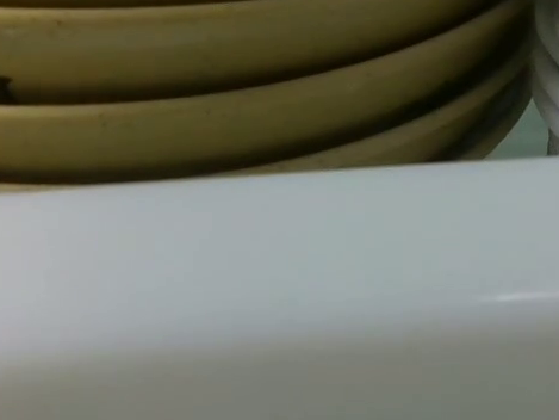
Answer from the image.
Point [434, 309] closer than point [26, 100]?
Yes.
